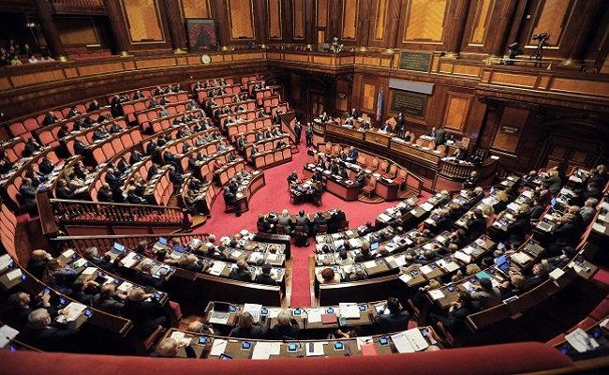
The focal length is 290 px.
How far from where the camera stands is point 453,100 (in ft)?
35.4

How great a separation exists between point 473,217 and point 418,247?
4.71ft

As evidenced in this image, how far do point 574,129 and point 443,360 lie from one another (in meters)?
9.99

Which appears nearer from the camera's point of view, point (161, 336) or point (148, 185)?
point (161, 336)

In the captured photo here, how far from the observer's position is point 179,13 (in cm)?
1381

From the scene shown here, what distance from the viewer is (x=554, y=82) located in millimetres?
7488

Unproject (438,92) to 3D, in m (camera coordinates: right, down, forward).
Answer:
(5.07, -3.61, 11.16)

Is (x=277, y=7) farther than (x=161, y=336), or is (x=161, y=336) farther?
(x=277, y=7)

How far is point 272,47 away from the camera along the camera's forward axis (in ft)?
54.5

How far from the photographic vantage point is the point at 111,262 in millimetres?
5141

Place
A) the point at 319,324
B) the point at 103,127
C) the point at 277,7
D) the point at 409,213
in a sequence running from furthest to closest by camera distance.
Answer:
the point at 277,7, the point at 103,127, the point at 409,213, the point at 319,324

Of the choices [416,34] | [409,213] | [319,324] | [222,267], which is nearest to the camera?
[319,324]

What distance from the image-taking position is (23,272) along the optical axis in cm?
407

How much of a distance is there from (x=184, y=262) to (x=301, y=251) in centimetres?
301

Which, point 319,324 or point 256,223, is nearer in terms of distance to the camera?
point 319,324

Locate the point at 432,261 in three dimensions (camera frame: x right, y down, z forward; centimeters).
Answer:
(235, 135, 539)

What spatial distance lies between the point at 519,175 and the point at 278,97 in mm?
11390

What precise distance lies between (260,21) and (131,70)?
761 centimetres

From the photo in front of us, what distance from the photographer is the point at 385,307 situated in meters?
4.50

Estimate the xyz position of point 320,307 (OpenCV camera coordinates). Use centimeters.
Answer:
(26, 188, 459)

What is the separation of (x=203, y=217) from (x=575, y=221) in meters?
8.39

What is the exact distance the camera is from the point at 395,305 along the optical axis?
4168 millimetres

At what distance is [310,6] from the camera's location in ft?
49.9
